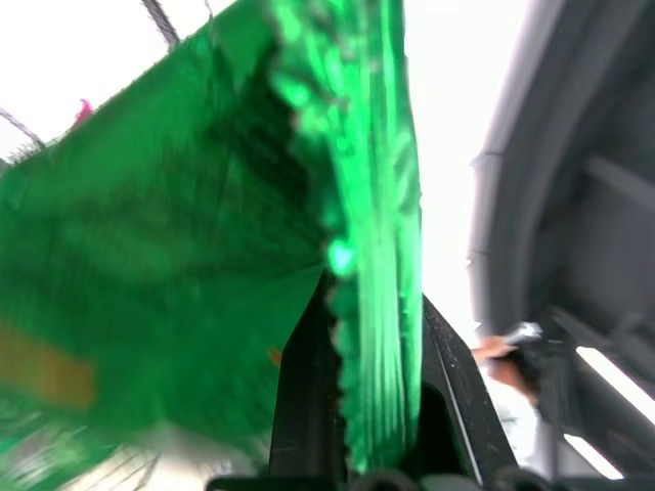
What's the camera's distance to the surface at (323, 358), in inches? 2.6 inches.
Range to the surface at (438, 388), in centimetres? 6.3 centimetres.
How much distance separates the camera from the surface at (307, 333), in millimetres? 71 millimetres.
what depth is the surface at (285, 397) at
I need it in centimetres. 6.2 centimetres.
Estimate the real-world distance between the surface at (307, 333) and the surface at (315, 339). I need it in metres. 0.002 metres.
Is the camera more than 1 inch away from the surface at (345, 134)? Yep.
